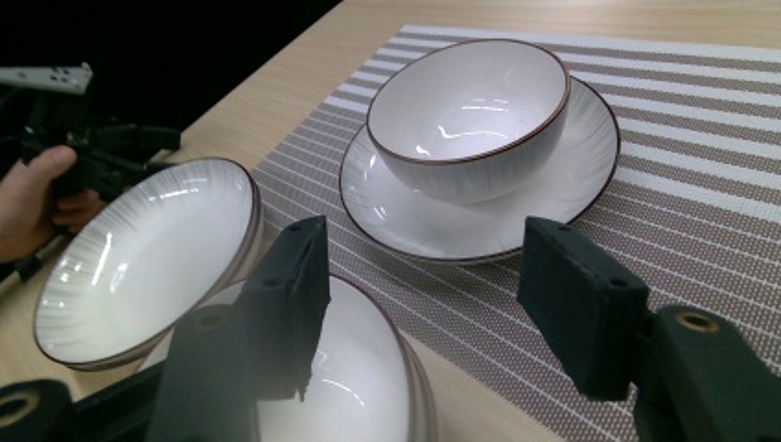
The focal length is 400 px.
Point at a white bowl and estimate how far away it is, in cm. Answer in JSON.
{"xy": [470, 111], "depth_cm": 26.5}
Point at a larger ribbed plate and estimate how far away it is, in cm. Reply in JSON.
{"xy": [139, 249], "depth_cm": 34.3}
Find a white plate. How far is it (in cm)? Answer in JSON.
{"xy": [581, 174], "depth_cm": 24.7}
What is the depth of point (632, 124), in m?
0.27
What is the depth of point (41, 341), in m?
0.27
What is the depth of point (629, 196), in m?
0.24
